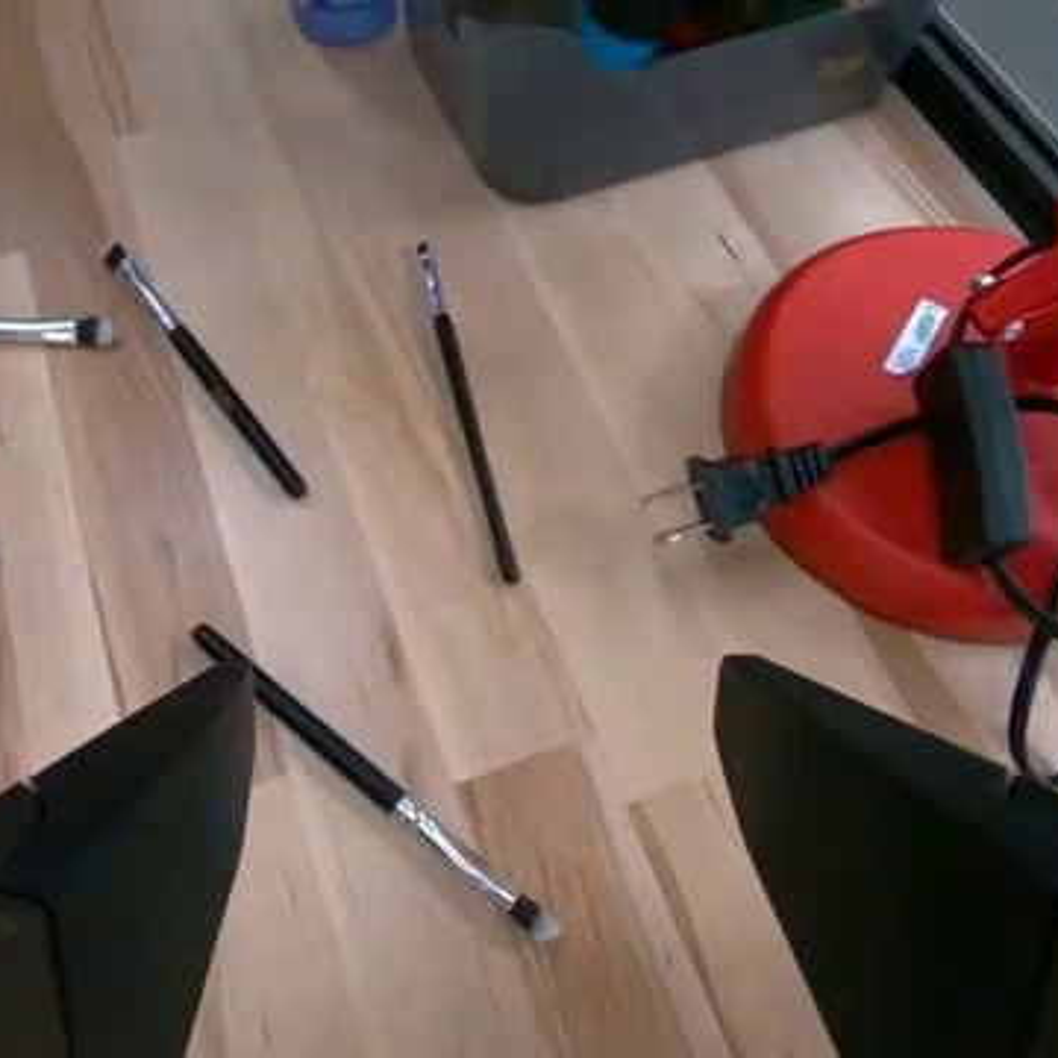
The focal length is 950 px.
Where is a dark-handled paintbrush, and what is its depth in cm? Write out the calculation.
Position in the image: (371, 780)
Endpoints: (195, 629), (554, 937)
Span in the image = √((554 − 195)² + (937 − 629)²) = 473 px
Actual span ≈ 13.6 cm
Depth = focal length × actual span / span in the image = 950 × 13.6 / 473 = 27.3 cm
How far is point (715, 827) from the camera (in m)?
0.267
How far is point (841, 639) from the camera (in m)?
0.291
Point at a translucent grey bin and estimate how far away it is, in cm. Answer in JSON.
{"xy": [565, 127], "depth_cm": 34.3}
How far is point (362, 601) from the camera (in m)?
0.301
